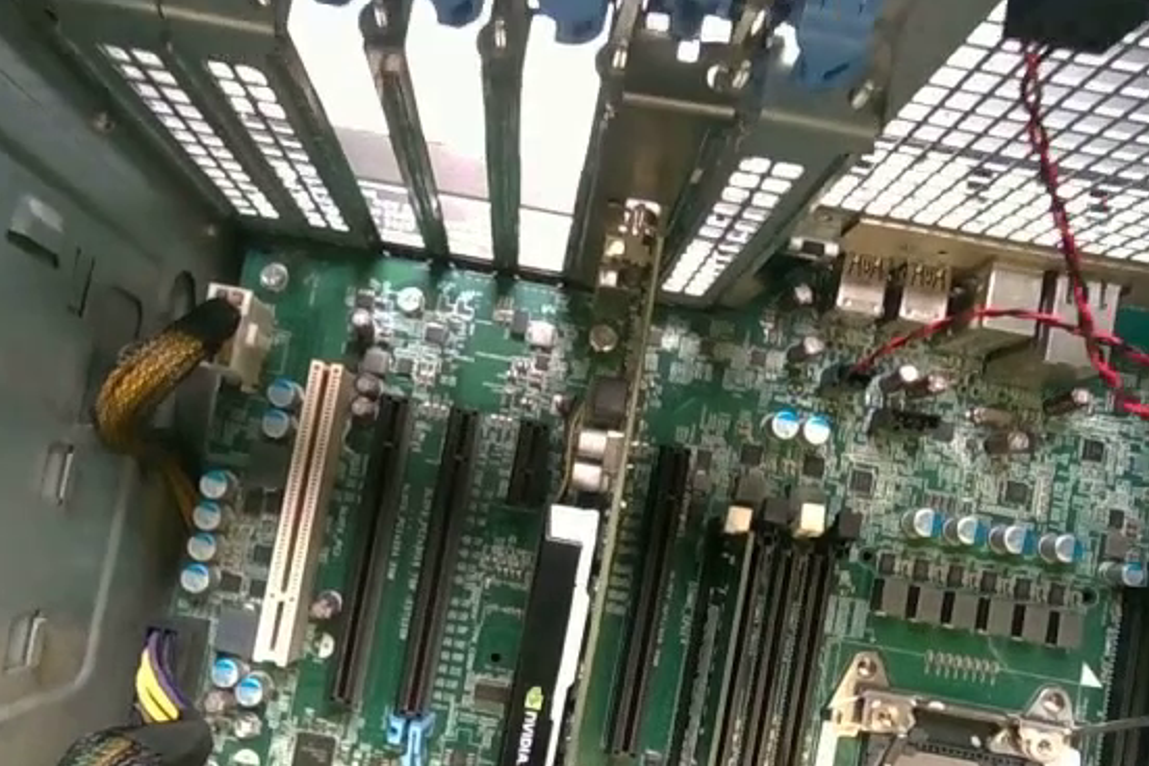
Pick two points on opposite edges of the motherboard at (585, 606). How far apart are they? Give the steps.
True span ≈ 27.9 cm
Edge pixels: (175, 599), (1118, 617)
Span in the image = √((1118 - 175)² + (617 - 599)²) = 943 px
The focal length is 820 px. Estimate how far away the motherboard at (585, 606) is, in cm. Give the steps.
Distance = focal length × true span / span in the image = 820 × 27.9 / 943 = 24.3 cm
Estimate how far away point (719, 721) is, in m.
0.237
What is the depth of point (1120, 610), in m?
0.239
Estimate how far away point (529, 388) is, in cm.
24.4
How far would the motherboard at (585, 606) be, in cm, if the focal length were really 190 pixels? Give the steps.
Distance = focal length × true span / span in the image = 190 × 27.9 / 943 = 5.6 cm
